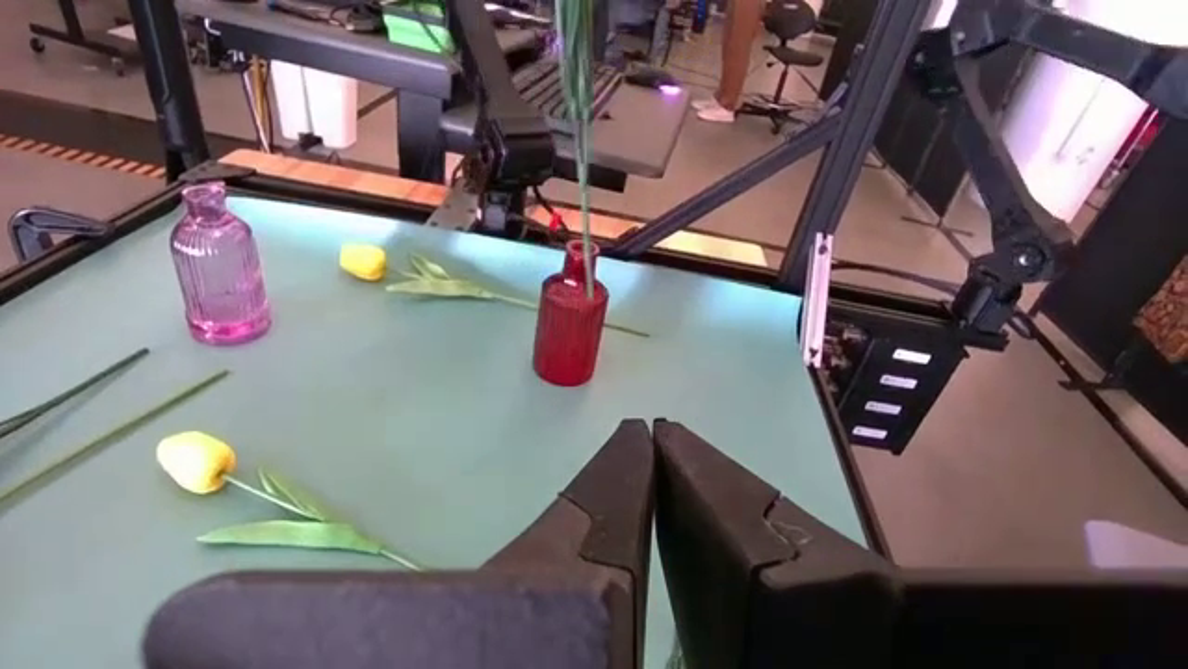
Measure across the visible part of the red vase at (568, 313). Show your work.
Real size ≈ 5.6 cm
Edge pixels: (539, 309), (603, 319)
Apparent size = √((603 - 539)² + (319 - 309)²) = 65 px
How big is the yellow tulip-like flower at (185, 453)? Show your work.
Real size ≈ 4.7 cm
Edge pixels: (164, 439), (226, 480)
Apparent size = √((226 - 164)² + (480 - 439)²) = 74 px
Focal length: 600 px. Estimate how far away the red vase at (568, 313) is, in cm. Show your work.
Distance from the camera = focal length · real size / apparent size = 600 · 5.6 / 65 = 51.7 cm
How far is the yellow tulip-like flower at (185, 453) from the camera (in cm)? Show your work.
Distance from the camera = focal length · real size / apparent size = 600 · 4.7 / 74 = 38.1 cm
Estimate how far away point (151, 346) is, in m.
0.490
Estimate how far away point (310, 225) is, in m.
0.674
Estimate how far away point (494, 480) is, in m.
0.443
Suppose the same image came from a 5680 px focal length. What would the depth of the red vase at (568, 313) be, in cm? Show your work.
Distance from the camera = focal length · real size / apparent size = 5680 · 5.6 / 65 = 489.4 cm
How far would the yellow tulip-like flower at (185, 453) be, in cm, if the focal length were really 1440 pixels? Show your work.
Distance from the camera = focal length · real size / apparent size = 1440 · 4.7 / 74 = 91.5 cm
